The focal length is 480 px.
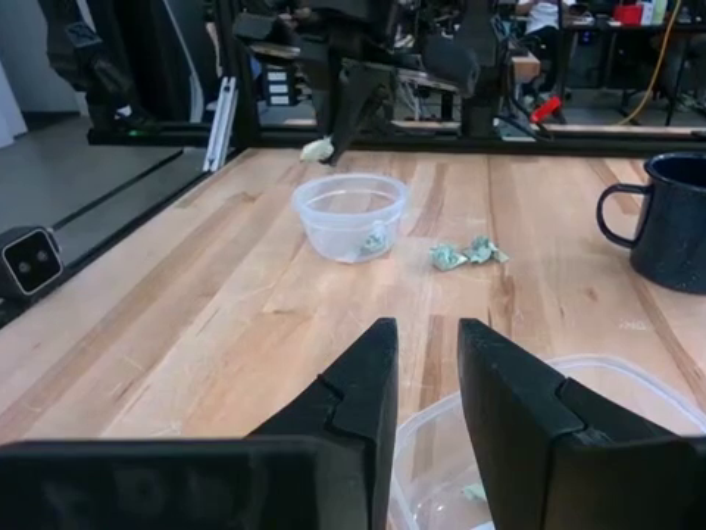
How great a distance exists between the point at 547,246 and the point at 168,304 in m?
0.350

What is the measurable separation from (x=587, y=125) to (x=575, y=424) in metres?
0.803

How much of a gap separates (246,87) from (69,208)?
2447 mm

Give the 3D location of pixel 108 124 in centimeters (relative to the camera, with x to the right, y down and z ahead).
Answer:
(-41.6, -24.0, 85.1)

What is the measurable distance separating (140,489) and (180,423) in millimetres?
288

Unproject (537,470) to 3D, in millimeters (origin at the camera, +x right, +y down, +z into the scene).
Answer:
(25, 28, 64)

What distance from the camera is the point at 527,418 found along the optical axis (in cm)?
6.7

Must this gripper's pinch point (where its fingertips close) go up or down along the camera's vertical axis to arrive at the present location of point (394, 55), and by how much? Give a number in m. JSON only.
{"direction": "up", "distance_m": 0.171}

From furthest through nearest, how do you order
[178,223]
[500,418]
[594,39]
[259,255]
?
[594,39] > [178,223] > [259,255] > [500,418]

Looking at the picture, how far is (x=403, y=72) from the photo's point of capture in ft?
1.161

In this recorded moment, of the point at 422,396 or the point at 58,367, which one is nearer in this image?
the point at 422,396

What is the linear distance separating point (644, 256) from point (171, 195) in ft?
1.769

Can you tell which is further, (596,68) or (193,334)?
(596,68)

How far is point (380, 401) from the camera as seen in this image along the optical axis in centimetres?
7.0

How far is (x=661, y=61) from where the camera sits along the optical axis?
320.6 centimetres

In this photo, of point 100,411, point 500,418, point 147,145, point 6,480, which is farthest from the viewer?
point 147,145

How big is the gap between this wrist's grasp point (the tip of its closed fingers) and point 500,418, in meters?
0.032

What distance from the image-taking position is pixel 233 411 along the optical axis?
303 mm

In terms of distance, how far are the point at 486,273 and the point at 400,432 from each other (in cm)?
19.2

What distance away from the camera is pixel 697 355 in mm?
312

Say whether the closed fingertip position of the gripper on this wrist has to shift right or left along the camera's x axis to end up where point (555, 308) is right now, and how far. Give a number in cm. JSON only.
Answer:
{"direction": "right", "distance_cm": 14.2}

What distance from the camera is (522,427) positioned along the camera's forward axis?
0.225ft

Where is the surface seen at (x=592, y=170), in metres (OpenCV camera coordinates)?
(0.329, -0.131, 0.635)

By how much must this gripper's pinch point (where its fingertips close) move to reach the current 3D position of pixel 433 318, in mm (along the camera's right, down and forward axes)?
(43, 23, 262)

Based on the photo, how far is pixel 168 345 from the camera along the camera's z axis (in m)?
0.364

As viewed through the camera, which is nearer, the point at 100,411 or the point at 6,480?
the point at 6,480

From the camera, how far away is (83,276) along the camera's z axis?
0.459 metres
